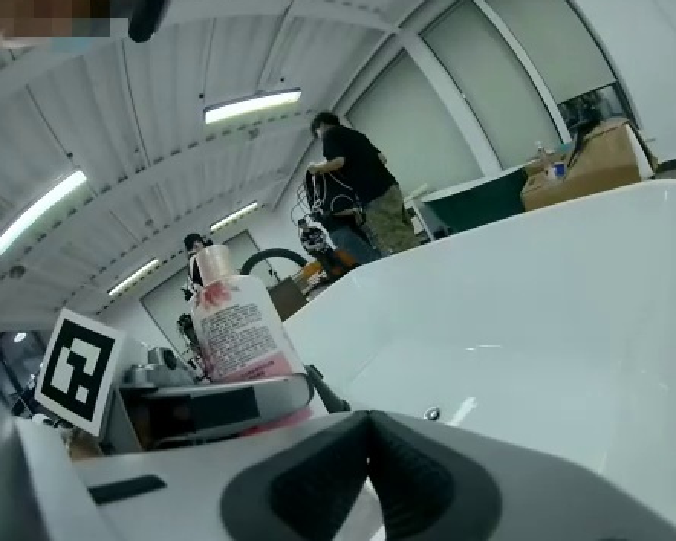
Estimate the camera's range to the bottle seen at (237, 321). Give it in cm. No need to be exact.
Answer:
Approximately 17 cm.
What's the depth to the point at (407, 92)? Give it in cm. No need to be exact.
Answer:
That's 283 cm.
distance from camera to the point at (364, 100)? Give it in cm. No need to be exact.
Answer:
Roughly 340 cm from the viewpoint.
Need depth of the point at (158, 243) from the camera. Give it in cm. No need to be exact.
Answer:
It's roughly 408 cm from the lens.
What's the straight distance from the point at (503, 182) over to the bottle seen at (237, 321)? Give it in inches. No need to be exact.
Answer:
I'd say 105 in.
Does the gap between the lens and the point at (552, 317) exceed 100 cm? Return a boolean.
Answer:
false
